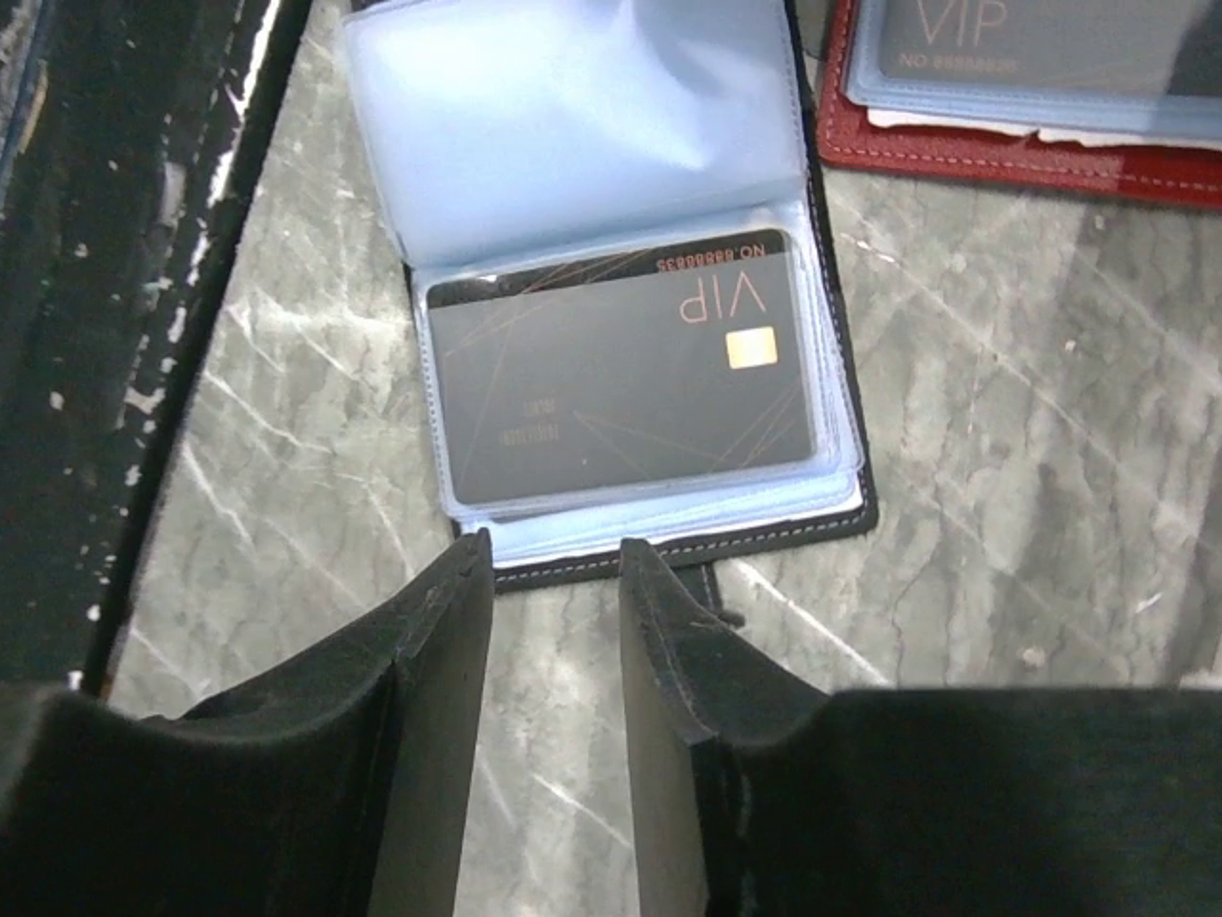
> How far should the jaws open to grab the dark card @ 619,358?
5.4 cm.
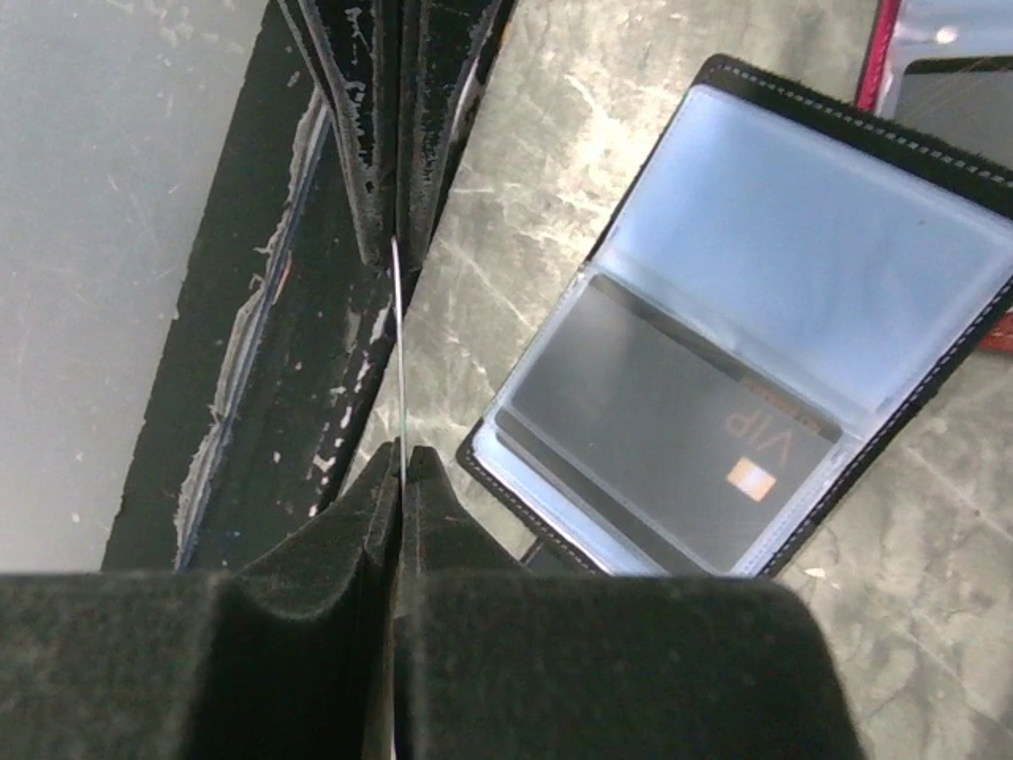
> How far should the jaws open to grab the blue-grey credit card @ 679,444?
8.5 cm.
